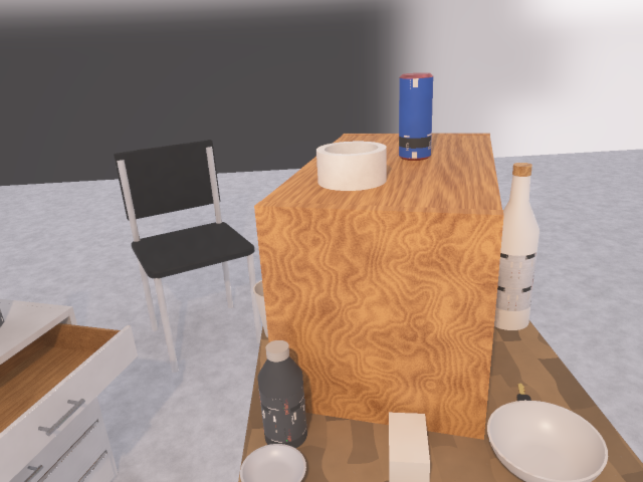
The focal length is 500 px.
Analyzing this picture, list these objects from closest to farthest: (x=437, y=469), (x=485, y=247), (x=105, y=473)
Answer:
1. (x=485, y=247)
2. (x=437, y=469)
3. (x=105, y=473)

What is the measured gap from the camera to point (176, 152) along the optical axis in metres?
2.18

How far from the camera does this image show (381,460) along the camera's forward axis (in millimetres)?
655

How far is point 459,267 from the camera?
0.59 meters

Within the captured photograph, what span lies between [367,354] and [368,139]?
1.624 feet

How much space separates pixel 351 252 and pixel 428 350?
16.5 cm

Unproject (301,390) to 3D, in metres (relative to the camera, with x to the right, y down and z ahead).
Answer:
(-0.026, 0.198, 0.665)

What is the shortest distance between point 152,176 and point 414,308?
1.79m

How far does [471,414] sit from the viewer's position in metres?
0.67

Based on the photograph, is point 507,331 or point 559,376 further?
point 507,331

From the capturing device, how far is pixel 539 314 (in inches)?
91.81

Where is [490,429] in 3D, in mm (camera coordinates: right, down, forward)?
(218, 243, 646)

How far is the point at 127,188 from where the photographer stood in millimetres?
2115

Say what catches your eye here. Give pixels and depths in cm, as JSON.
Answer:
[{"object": "bottle", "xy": [517, 254], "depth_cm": 86.4}, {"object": "block", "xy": [408, 448], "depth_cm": 62.8}, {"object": "can", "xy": [415, 115], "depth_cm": 79.0}]

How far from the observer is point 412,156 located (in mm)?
815

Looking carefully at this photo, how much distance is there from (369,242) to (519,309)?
434 millimetres

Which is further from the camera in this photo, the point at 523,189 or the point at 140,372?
the point at 140,372

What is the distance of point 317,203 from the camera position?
0.64 metres
